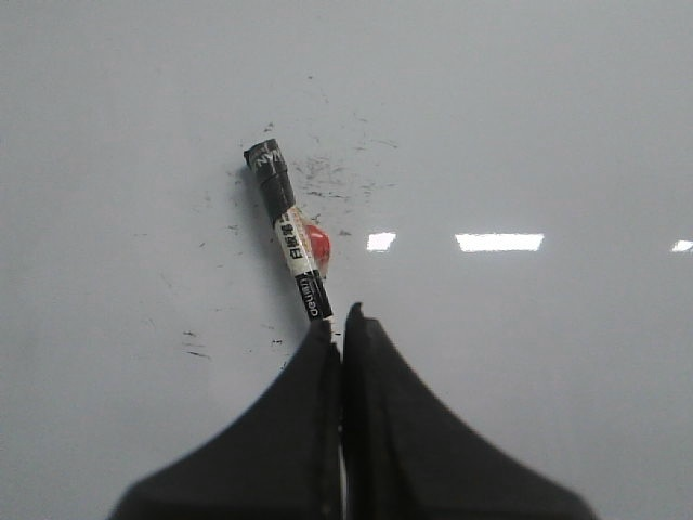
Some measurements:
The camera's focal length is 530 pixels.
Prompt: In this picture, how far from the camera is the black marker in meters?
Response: 0.307

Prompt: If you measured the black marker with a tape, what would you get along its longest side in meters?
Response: 0.108

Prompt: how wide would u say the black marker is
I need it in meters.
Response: 0.016

